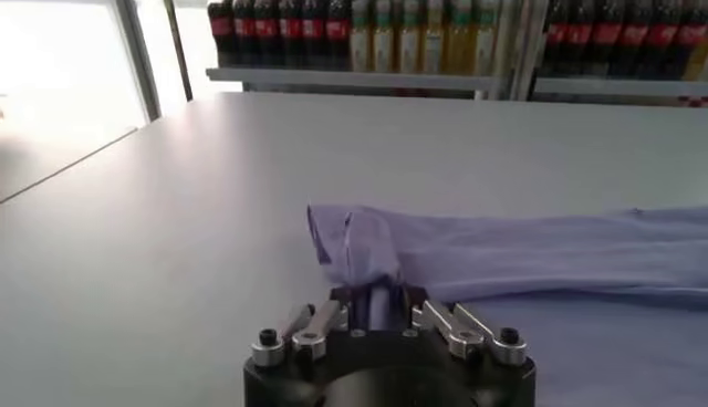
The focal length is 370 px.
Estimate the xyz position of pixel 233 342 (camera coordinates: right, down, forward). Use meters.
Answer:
(-0.070, 0.078, 0.213)

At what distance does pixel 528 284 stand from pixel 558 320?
0.037 meters

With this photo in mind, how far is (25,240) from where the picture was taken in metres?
0.290

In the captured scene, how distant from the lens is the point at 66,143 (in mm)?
446

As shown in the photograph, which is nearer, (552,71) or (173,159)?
(173,159)

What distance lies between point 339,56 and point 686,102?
3.866 ft

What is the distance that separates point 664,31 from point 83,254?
4.454 ft

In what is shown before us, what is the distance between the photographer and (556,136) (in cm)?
48.9

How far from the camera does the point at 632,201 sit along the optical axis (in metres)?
0.347

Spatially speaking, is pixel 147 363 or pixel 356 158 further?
pixel 356 158

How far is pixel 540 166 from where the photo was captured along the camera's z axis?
0.411 meters

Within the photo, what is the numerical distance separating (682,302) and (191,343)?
309 mm

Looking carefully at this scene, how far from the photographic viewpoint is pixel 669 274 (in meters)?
0.253

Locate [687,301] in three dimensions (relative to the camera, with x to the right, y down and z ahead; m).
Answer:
(0.216, 0.059, 0.234)

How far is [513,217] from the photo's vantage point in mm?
325

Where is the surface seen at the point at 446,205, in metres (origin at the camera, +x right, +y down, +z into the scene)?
(0.086, -0.004, 0.342)

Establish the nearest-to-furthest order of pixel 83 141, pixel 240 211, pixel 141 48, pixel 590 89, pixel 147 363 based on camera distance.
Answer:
pixel 147 363 → pixel 240 211 → pixel 83 141 → pixel 590 89 → pixel 141 48

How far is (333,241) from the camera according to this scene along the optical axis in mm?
273

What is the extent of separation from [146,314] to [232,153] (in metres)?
0.247

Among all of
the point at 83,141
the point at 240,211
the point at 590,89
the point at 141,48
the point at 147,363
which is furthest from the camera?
the point at 141,48

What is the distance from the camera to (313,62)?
1120mm

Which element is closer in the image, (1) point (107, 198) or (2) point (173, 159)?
(1) point (107, 198)

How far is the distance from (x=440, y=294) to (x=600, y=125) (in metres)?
0.442
